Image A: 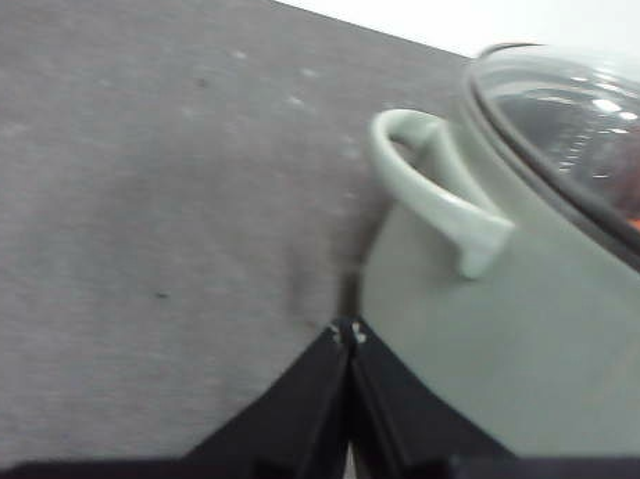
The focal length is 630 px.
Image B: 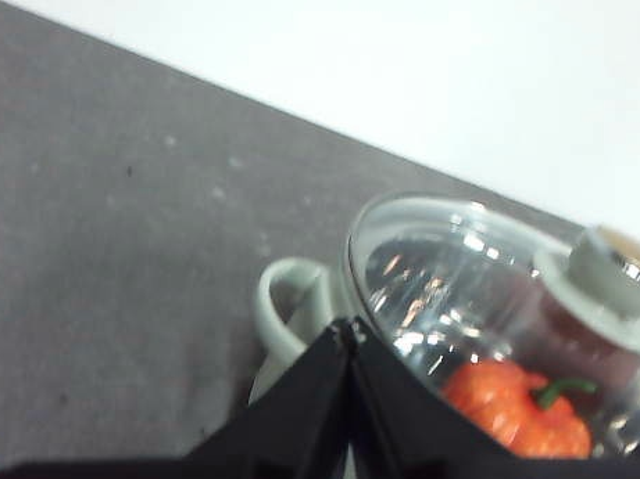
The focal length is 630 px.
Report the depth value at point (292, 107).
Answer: roughly 32.7 in
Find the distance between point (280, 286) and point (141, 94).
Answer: roughly 17.8 in
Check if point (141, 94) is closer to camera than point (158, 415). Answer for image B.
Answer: no
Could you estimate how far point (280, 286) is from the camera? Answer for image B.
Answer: roughly 11.4 in
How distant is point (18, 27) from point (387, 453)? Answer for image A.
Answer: roughly 19.7 in
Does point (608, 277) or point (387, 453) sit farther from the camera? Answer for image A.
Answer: point (608, 277)
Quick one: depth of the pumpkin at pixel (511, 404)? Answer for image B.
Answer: roughly 12.5 in
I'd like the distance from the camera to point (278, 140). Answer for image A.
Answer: roughly 18.2 in
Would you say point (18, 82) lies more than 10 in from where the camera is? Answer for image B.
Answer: yes
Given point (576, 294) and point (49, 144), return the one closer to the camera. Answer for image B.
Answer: point (576, 294)
